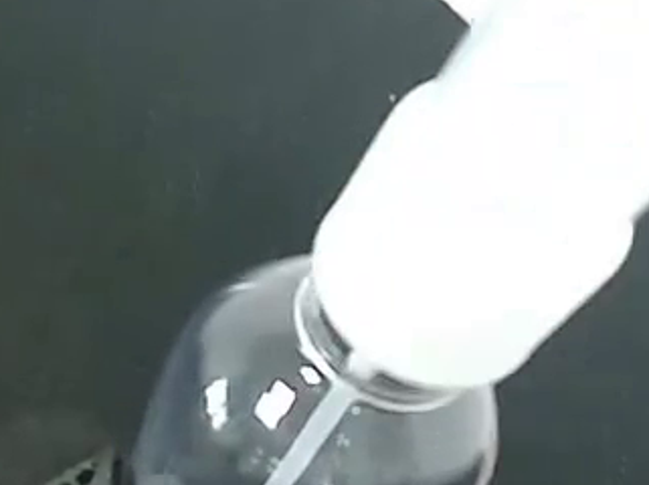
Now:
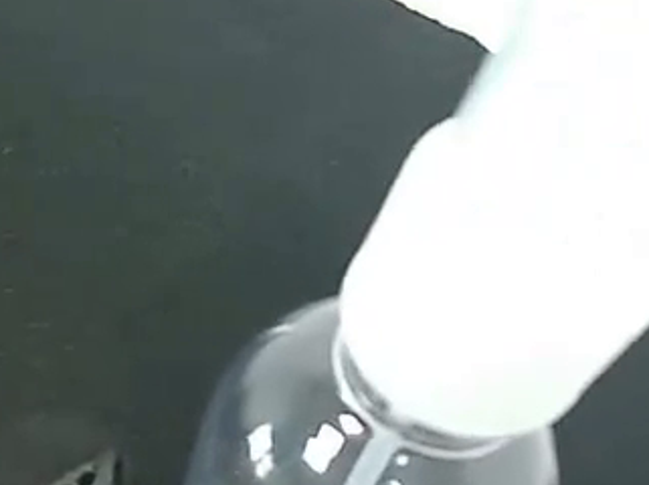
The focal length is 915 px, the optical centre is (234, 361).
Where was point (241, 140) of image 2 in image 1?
[209, 94]
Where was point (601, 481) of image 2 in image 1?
[542, 451]
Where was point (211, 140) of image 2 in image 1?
[178, 93]
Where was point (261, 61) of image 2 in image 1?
[232, 12]
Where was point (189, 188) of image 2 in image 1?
[154, 142]
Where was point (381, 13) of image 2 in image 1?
out of view
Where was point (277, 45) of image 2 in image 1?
out of view
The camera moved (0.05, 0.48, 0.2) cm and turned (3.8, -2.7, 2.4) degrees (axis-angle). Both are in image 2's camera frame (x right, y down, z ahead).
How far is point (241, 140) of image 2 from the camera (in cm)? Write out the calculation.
In image 1: (209, 94)
Lens distortion: small
Corrected for the turn = (209, 94) rotated by (-3.8, 2.7, -2.4) degrees = (242, 159)
Shift in y = 159 - 140 = 19 px
Pixels from centre = 159 - 361 = -202 px
Depth = (focal length * move down - pixels from centre * move ahead) / shift = (915 * 0.48 - (-202) * 0.2) / 19 = (439.2 - (-40.4)) / 19 = 479.6 / 19 = 25.2 cm
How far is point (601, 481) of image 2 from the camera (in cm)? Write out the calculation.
In image 1: (542, 451)
Lens distortion: small
Corrected for the turn = (542, 451) rotated by (-3.8, 2.7, -2.4) degrees = (599, 501)
Shift in y = 501 - 481 = 20 px
Pixels from centre = 501 - 361 = 140 px
Depth = (focal length * move down - pixels from centre * move ahead) / shift = (915 * 0.48 - 140 * 0.2) / 20 = (439.2 - 28) / 20 = 411.2 / 20 = 20.6 cm
